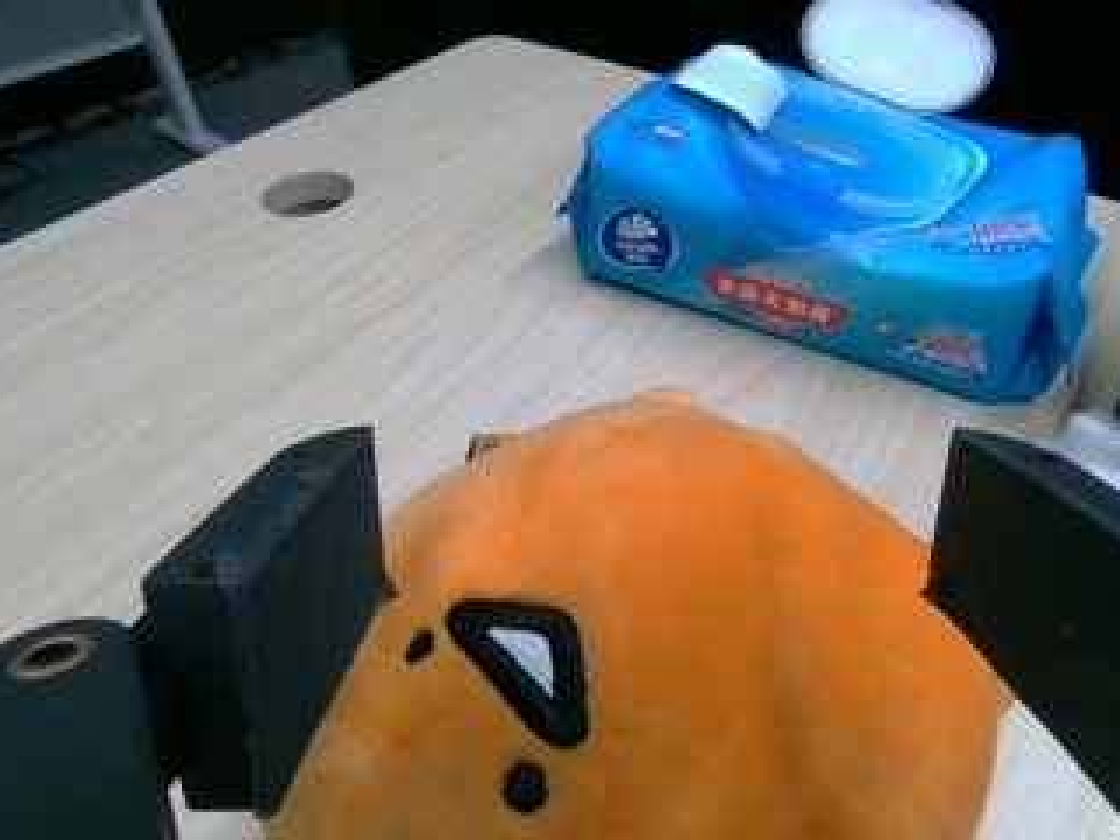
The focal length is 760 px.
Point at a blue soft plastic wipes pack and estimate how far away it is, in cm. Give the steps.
Pixel: (862, 225)
Opposite edges: (586, 162), (1079, 282)
Span in pixels = sqrt((1079 - 586)^2 + (282 - 162)^2) = 507 px
Actual span ≈ 18.9 cm
Depth = focal length * actual span / span in pixels = 760 * 18.9 / 507 = 28.3 cm
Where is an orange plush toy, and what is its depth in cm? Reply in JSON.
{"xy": [659, 659], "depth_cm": 13.4}
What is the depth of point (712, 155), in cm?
29.8
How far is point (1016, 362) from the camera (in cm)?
27.7
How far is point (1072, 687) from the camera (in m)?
0.075
